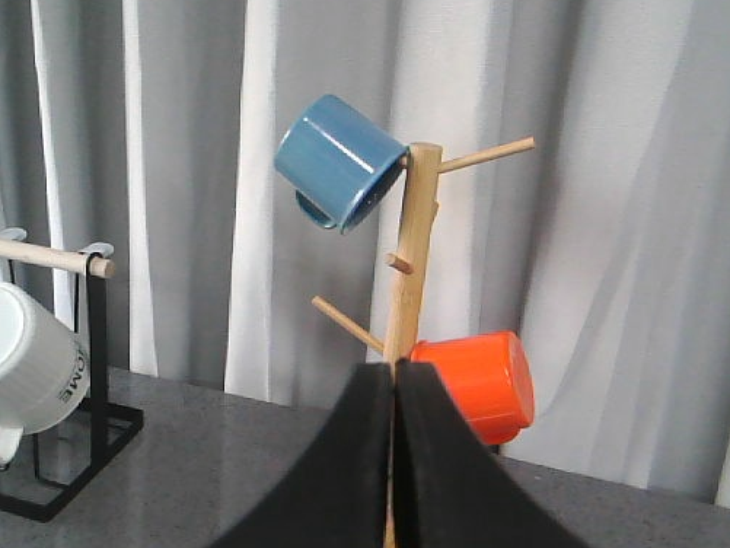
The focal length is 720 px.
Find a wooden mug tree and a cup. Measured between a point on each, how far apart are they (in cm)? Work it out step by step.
Wooden mug tree: at (426, 166), depth: about 45.9 cm
Cup: at (8, 363), depth: about 45.9 cm
Difference in the image plane: about 29.4 cm
Depth difference = 45.9 - 45.9 = 0.0 cm
Total distance = sqrt(difference in the image plane^2 + depth difference^2) = sqrt(29.4^2 + 0.0^2) = 29.4 cm
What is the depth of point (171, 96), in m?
0.641
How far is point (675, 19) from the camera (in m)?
0.493
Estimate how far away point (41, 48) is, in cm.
63.7
